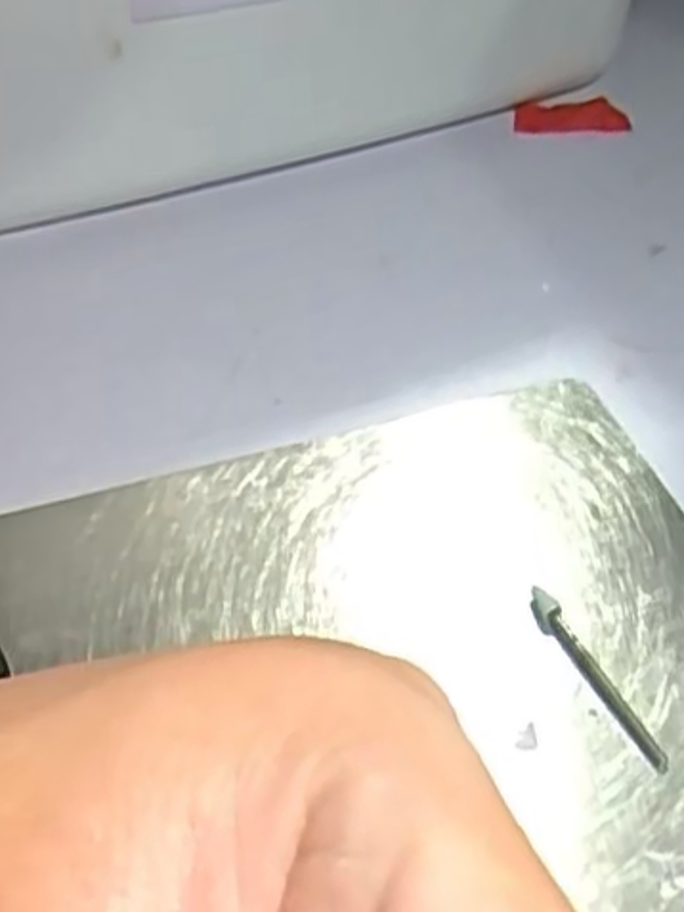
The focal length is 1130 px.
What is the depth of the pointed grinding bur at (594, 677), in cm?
22.9
